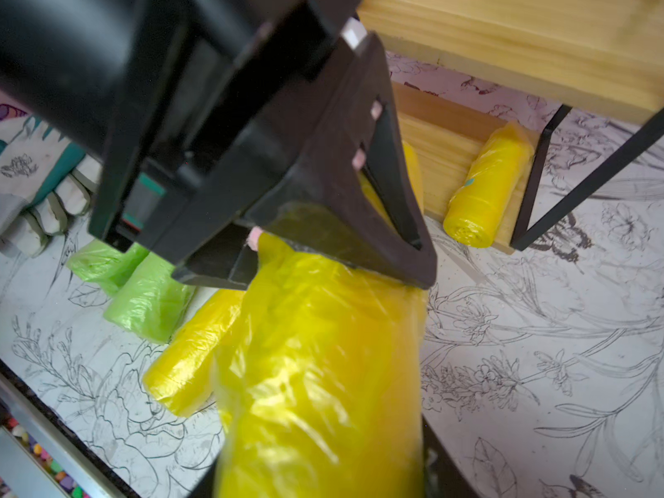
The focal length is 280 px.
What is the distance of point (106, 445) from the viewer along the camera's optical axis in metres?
0.247

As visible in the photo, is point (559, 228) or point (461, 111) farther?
point (461, 111)

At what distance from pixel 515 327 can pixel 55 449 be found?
0.439m

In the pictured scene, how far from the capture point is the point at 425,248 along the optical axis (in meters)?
0.102

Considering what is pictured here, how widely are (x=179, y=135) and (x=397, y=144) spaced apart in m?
0.066

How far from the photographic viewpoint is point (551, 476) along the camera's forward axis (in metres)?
0.233

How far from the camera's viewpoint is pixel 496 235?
0.323 metres

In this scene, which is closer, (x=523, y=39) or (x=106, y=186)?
(x=106, y=186)

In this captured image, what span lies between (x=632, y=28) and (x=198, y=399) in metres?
0.434

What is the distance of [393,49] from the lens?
22.0cm

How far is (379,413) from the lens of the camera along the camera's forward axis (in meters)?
0.062

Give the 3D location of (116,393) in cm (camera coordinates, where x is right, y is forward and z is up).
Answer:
(-20.4, 26.6, -12.7)

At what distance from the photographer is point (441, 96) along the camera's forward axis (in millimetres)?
449

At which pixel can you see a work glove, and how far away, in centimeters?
[25, 207], 33.9 centimeters

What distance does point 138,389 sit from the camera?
26.6 centimetres

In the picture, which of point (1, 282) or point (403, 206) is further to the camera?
point (1, 282)

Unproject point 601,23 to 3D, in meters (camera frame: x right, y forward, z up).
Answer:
(0.207, 0.212, 0.161)

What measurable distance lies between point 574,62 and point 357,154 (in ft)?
0.749
